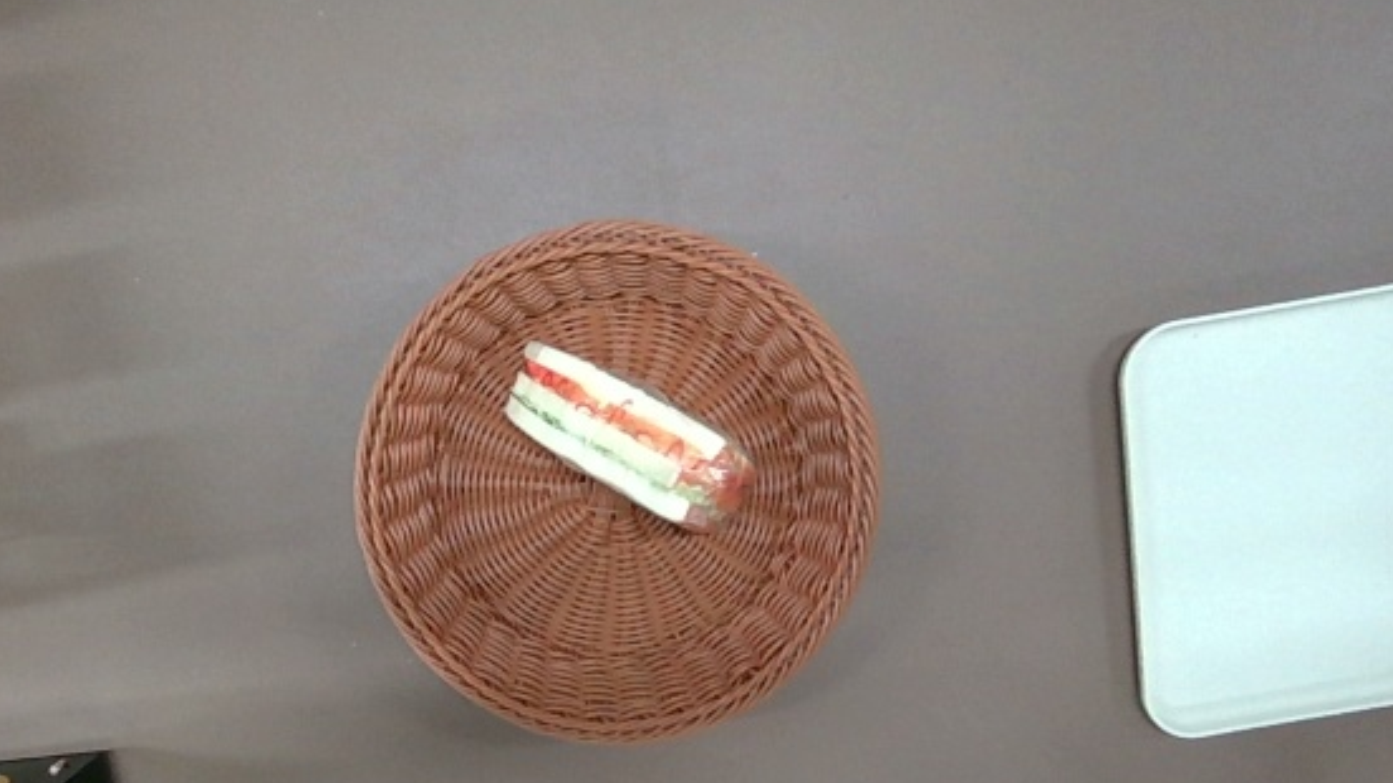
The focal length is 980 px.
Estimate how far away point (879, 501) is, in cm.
60.8
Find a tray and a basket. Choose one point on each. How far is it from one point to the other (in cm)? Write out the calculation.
Tray: pixel (1260, 412), depth ≈ 59.6 cm
Basket: pixel (604, 625), depth ≈ 60.7 cm
Gap in the image plane ≈ 42.3 cm
Depth gap = 60.7 − 59.6 = 1.1 cm
Distance = √(gap in the image plane² + depth gap²) = √(42.3² + 1.1²) = 42.3 cm
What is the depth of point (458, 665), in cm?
56.9
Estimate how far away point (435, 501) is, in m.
0.59
